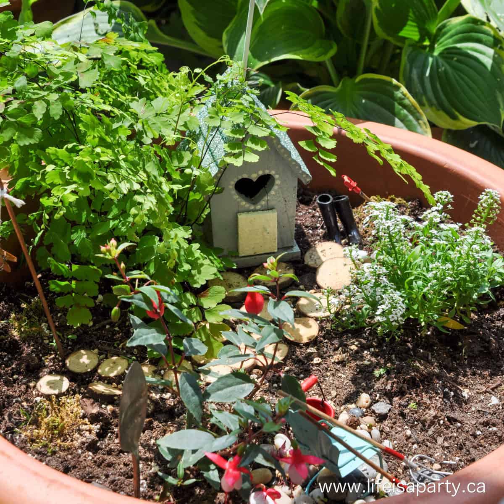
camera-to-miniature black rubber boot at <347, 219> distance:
871 millimetres
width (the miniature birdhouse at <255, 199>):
94 millimetres
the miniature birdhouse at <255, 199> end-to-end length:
151 millimetres
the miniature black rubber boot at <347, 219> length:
50 millimetres
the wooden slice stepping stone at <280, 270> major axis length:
37 millimetres
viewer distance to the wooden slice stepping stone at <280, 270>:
849 millimetres
